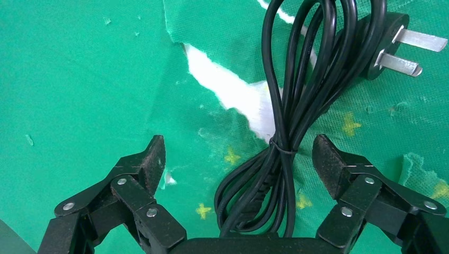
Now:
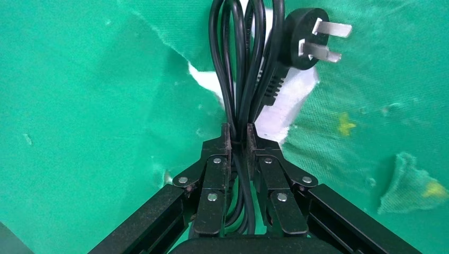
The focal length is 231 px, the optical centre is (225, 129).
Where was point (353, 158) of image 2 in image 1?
hidden
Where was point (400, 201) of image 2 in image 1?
hidden
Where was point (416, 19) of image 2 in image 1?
out of view
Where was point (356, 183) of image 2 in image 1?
hidden
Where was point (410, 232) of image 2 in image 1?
hidden
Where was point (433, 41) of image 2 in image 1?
out of view
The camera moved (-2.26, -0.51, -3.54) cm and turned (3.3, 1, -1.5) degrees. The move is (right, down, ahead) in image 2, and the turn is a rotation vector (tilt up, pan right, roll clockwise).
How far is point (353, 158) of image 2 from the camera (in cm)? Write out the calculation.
In image 1: hidden, so can't triangulate
Depth by eye ≈ 20.3 cm
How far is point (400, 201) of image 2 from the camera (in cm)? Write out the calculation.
In image 1: hidden, so can't triangulate
Depth by eye ≈ 19.8 cm
